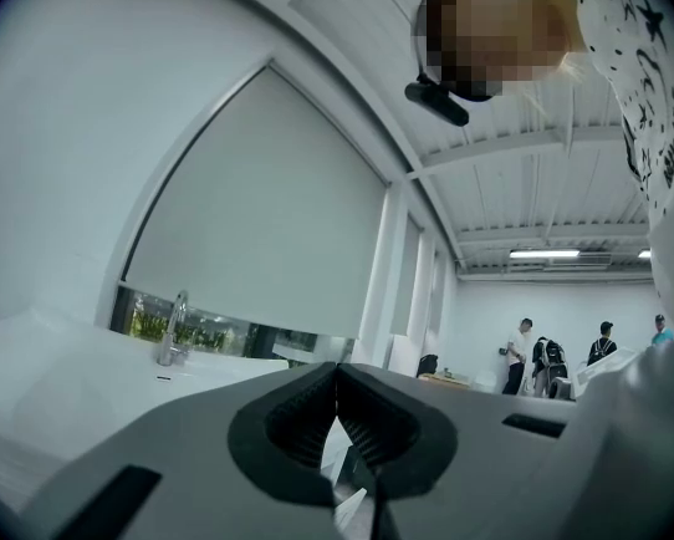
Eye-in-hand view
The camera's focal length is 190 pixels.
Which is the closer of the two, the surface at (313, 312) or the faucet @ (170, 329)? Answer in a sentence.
The faucet @ (170, 329) is closest.
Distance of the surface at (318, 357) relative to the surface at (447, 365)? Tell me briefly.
About 3.24 m apart.
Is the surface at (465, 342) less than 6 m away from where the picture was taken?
Yep.
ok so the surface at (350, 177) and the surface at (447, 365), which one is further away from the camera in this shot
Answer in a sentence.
The more distant is the surface at (447, 365).
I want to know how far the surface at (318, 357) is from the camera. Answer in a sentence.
The camera is 1.72 m from the surface at (318, 357).
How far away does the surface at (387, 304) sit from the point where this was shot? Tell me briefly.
Depth: 1.55 m.
